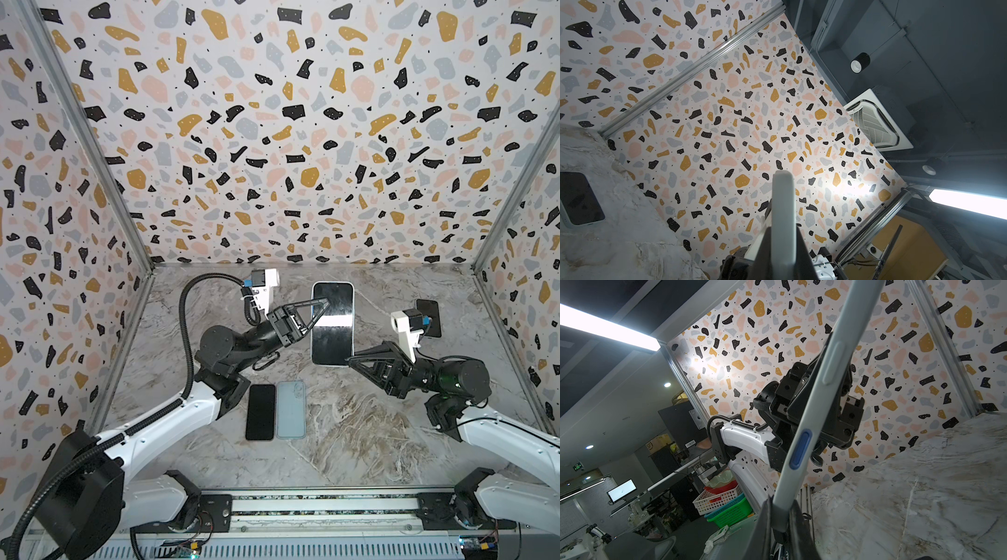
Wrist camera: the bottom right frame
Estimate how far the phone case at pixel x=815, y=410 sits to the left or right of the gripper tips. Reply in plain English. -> Relative to the jaws, the side-to-side position of the phone case at pixel x=815, y=410 is 0.017 m to the right.
